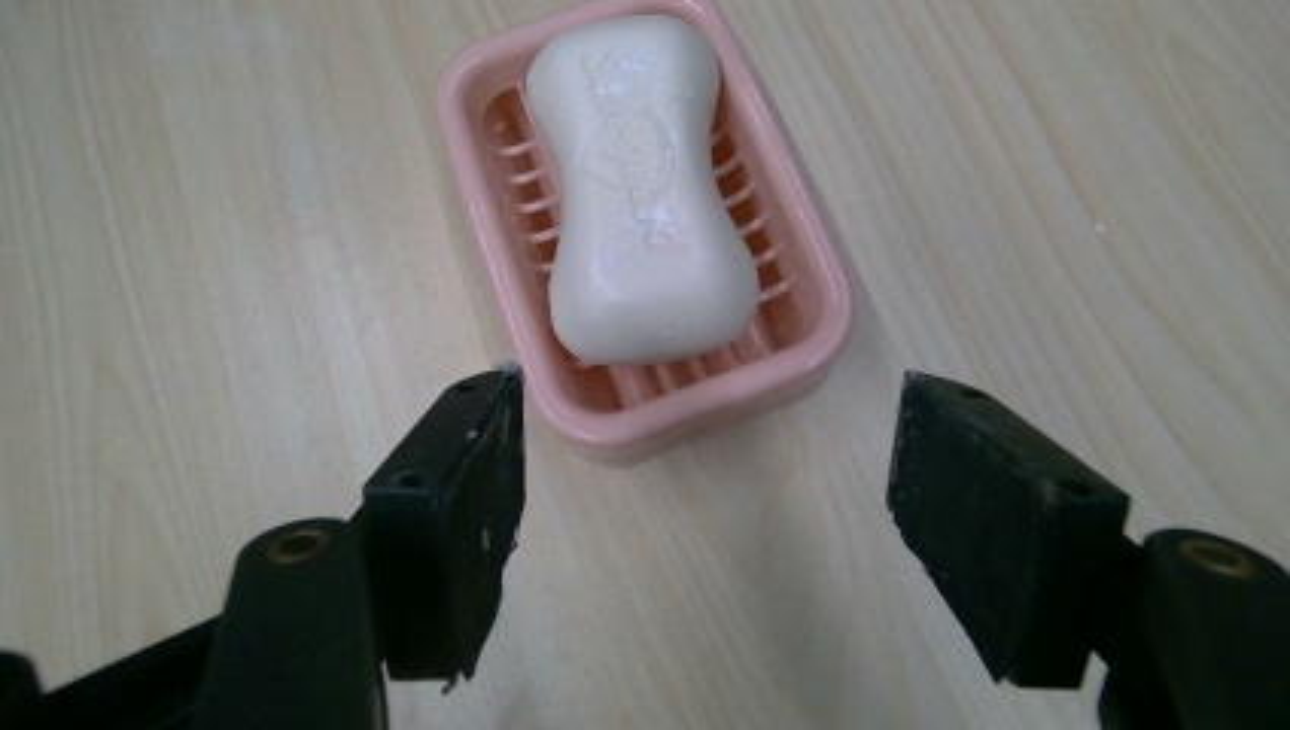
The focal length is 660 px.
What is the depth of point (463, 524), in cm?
7.3
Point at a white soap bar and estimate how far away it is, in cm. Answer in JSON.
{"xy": [655, 272], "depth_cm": 14.9}
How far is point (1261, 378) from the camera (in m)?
0.18
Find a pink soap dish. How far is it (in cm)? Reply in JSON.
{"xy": [625, 409], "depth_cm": 17.1}
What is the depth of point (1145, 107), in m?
0.20
